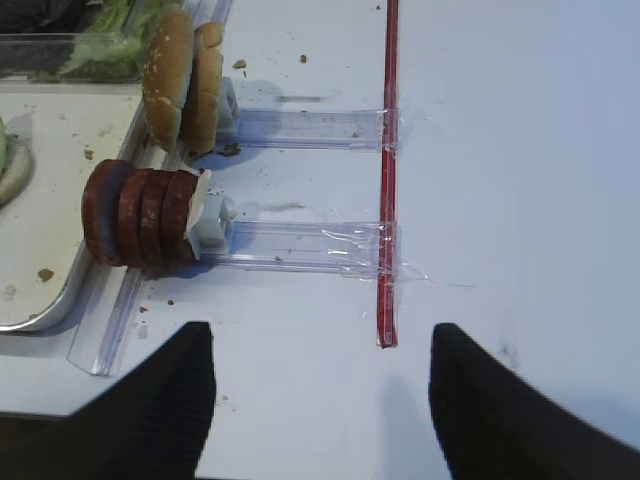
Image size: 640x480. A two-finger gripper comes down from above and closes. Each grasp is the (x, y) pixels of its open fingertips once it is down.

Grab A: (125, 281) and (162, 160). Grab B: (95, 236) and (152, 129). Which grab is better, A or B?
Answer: A

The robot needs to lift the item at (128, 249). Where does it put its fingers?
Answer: [[86, 259], [223, 187]]

